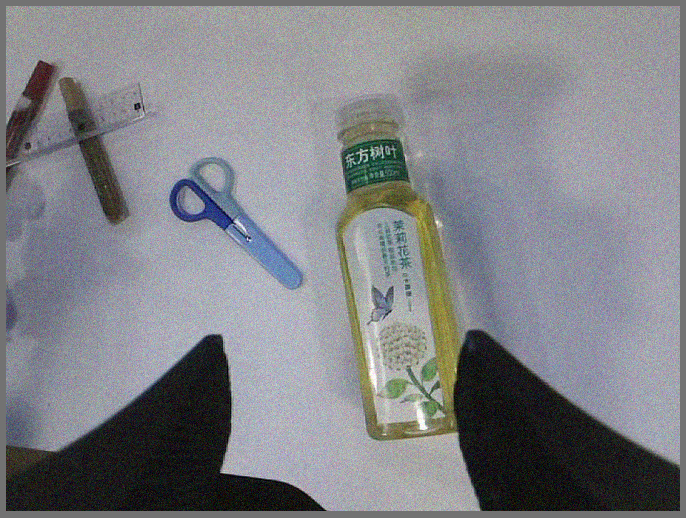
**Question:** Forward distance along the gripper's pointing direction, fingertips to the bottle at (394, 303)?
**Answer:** approx. 14.5 cm

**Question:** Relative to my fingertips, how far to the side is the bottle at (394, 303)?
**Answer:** 3.3 cm right

